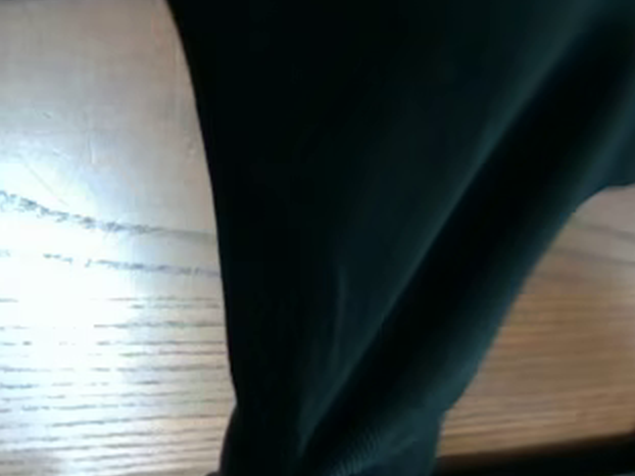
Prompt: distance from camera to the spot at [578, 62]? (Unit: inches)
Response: about 9.2 in

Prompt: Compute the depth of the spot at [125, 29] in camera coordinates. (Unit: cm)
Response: about 17.2 cm

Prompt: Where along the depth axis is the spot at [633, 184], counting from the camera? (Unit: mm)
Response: about 274 mm

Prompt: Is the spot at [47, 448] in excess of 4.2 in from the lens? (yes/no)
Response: yes

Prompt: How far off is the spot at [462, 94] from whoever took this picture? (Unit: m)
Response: about 0.210 m

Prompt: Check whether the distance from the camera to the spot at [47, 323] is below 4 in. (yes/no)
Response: no

